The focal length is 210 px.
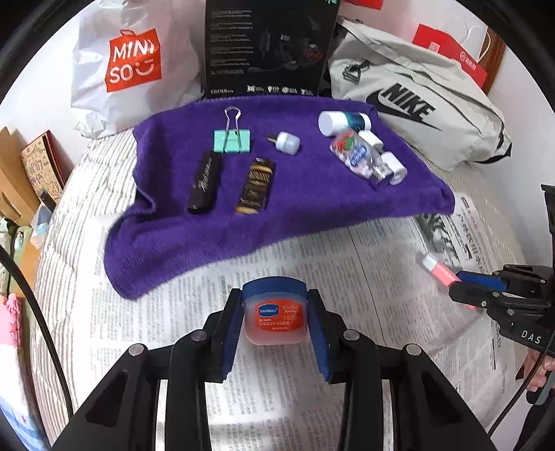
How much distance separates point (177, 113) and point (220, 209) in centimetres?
16.5

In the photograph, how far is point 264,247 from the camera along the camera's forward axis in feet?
0.581

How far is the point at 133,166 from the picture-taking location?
214 mm

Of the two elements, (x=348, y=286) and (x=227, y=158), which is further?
(x=227, y=158)

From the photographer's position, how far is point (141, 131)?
7.98 inches

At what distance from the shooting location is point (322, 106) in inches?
10.79

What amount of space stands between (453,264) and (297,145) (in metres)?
0.239

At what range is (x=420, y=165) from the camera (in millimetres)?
220

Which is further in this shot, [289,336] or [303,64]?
[303,64]

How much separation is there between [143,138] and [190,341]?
0.232 m

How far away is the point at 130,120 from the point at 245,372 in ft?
1.210

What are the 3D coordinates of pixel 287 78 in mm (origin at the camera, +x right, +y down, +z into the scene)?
(22, -288, 299)

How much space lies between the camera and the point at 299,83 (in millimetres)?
310

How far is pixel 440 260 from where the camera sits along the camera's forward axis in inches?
7.56

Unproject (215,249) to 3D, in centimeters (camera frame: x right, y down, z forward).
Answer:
(-4.4, 0.6, 15.6)

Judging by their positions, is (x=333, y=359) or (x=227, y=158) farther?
(x=227, y=158)

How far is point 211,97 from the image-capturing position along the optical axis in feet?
1.013
